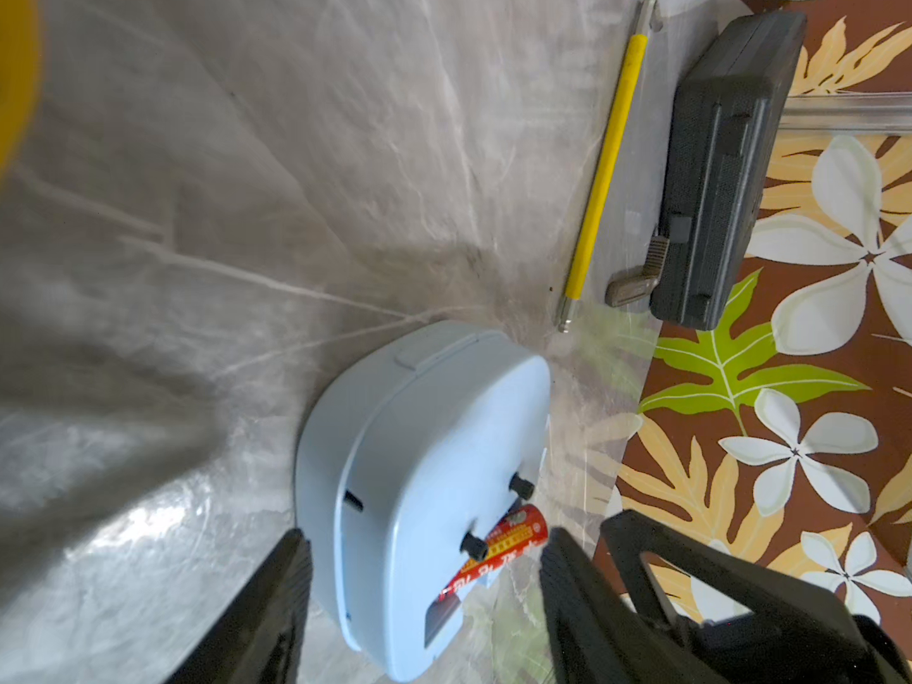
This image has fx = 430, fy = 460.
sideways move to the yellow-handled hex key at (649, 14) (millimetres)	right by 126
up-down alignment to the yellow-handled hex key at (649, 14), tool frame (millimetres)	up by 121
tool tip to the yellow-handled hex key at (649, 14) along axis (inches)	8.7
